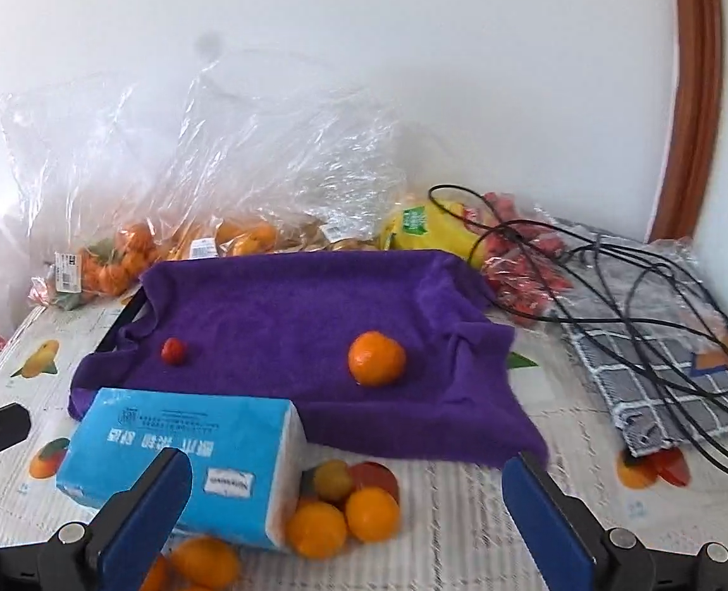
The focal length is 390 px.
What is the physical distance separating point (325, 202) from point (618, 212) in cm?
44.4

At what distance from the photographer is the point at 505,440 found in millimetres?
239

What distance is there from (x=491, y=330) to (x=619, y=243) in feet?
0.980

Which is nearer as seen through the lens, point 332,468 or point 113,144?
point 332,468

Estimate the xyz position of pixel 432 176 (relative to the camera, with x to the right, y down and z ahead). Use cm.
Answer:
(9.1, -15.7, 49.3)

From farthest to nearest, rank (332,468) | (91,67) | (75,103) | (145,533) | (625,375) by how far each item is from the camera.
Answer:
1. (91,67)
2. (75,103)
3. (625,375)
4. (332,468)
5. (145,533)

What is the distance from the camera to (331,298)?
402 mm

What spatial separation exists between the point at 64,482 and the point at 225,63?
0.387 m

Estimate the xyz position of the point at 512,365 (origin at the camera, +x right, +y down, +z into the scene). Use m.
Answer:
(0.128, 0.057, 0.315)

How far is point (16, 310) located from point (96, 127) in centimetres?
37.9

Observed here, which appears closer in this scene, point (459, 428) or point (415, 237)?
point (459, 428)

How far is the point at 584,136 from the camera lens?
0.448 m

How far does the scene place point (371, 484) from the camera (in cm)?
23.6

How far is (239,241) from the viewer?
1.401 ft

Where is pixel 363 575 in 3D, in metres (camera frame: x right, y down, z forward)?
(0.001, 0.162, 0.185)

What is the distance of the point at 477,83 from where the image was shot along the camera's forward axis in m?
0.425

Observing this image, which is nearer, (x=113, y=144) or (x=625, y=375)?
(x=625, y=375)

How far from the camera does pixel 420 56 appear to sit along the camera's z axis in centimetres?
40.9

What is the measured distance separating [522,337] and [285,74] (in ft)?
1.205

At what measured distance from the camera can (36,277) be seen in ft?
1.327

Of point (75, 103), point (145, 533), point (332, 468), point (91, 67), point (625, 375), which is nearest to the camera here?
point (145, 533)

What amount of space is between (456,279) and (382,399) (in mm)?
139

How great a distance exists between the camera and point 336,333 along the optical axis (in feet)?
1.172
